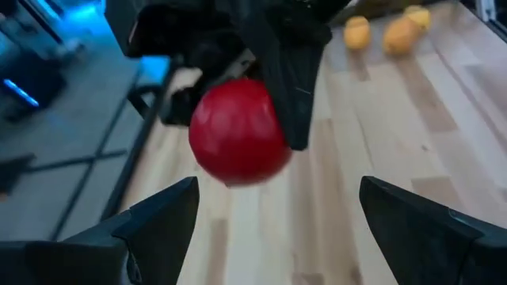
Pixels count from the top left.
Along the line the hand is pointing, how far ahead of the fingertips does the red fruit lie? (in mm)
34 mm
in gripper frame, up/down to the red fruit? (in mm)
Up 5 mm
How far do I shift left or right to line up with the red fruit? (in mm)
Left 18 mm
